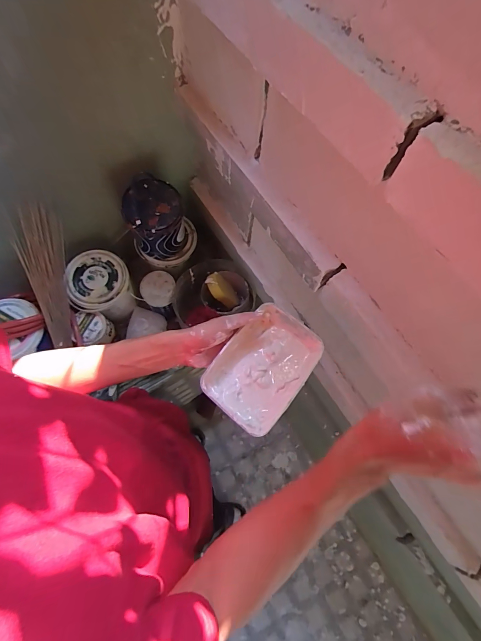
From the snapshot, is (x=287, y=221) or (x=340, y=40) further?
(x=287, y=221)

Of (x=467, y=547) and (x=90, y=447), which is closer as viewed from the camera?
(x=90, y=447)

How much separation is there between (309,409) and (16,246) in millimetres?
1225

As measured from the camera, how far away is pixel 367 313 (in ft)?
1.74

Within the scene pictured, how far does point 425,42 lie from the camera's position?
0.969 ft

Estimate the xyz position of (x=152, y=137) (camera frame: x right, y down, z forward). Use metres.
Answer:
(-0.217, -0.451, 0.776)

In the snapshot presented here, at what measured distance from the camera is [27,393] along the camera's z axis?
0.27 m

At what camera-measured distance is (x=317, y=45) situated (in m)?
0.36

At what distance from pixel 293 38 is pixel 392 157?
0.20 meters

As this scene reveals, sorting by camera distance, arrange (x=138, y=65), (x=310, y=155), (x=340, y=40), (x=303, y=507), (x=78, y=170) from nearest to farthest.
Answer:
(x=303, y=507) < (x=340, y=40) < (x=310, y=155) < (x=138, y=65) < (x=78, y=170)

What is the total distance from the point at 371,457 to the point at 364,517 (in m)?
1.25

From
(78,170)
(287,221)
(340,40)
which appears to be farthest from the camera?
(78,170)

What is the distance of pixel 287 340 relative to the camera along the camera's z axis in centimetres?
48.4

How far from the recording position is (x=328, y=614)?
1.22m

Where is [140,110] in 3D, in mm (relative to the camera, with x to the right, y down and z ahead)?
(-230, -482, 725)

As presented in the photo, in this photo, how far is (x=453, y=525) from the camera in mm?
650

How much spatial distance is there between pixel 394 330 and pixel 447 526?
47.5cm

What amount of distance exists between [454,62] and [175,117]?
0.64 metres

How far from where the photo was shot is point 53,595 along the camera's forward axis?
0.616 ft

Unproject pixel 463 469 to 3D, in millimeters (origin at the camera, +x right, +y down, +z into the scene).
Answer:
(157, 105, 223)

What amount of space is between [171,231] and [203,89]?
0.31 m

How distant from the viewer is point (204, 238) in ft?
3.81

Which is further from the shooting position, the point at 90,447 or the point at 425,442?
the point at 90,447
